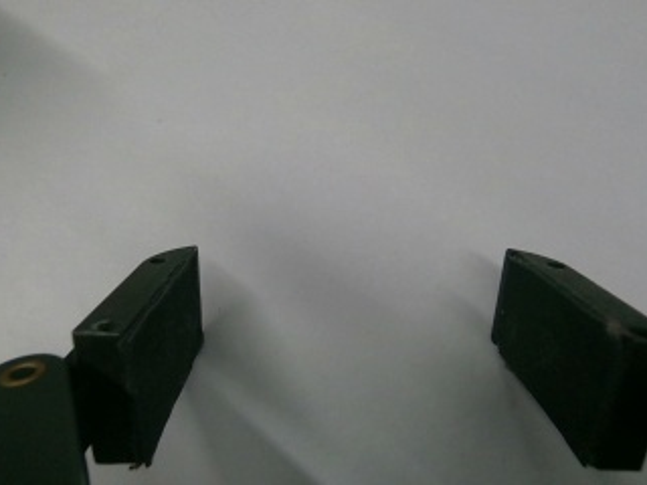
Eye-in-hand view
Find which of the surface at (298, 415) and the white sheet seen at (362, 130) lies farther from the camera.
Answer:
The white sheet seen at (362, 130).
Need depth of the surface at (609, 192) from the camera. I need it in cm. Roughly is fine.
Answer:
Approx. 13 centimeters.
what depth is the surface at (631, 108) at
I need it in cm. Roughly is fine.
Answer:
Approx. 15 centimeters.
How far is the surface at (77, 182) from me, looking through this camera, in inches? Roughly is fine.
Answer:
Approx. 4 inches.
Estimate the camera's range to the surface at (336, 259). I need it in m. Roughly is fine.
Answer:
Approx. 0.10 meters.
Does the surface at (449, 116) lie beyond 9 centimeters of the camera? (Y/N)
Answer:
Y.
